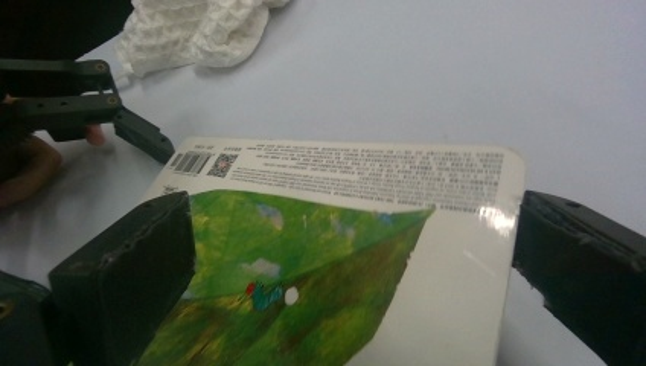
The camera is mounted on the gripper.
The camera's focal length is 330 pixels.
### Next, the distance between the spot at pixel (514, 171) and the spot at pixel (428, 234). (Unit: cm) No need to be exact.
4 centimetres

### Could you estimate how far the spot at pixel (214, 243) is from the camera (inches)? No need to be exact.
5 inches

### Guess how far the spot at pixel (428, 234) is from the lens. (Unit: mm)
110 millimetres

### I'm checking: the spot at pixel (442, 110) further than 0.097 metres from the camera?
Yes

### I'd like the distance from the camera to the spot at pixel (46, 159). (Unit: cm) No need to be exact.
23 centimetres

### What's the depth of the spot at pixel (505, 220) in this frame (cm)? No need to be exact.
10 centimetres

